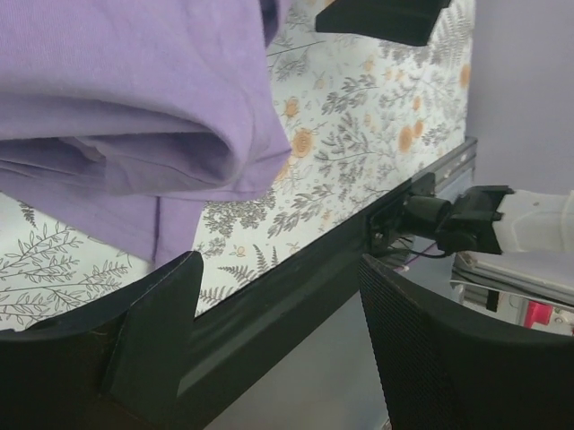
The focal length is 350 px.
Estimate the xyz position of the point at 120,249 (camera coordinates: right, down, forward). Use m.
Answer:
(-0.114, 0.022, 0.251)

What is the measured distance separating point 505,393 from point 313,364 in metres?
0.45

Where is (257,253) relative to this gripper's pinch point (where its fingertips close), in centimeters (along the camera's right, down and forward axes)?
(-2.1, 1.7, 20.1)

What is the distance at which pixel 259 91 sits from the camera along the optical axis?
173 millimetres

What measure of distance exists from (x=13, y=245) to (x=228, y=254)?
16.2 cm

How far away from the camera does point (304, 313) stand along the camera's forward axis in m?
0.43

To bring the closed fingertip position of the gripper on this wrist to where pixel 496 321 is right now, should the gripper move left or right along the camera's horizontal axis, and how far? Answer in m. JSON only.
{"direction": "right", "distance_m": 0.051}

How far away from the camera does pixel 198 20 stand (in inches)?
6.46

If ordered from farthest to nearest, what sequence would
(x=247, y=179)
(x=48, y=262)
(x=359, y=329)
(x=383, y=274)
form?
1. (x=359, y=329)
2. (x=247, y=179)
3. (x=48, y=262)
4. (x=383, y=274)

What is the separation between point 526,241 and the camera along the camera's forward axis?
1.316 ft

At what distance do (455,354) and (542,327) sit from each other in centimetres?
165.4

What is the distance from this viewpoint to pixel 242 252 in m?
0.34

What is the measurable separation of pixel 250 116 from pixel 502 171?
715 millimetres

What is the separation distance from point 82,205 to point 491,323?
23.2 centimetres

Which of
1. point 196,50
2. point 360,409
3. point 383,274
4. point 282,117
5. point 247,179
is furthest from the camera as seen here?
point 360,409

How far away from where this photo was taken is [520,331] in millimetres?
69

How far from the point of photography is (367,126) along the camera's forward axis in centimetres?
43.5

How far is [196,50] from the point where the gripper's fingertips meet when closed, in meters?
0.10

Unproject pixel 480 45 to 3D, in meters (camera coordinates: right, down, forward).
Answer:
(0.357, -0.309, 0.619)

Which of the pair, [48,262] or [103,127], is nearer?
[103,127]

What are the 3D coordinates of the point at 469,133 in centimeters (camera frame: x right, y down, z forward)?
(37.6, -16.7, 69.2)

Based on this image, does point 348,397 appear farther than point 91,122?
Yes

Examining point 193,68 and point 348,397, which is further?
point 348,397

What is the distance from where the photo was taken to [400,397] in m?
0.10

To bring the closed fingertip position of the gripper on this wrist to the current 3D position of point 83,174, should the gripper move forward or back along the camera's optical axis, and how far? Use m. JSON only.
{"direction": "forward", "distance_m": 0.070}

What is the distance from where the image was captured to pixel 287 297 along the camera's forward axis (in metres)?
0.40

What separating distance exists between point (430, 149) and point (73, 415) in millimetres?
601
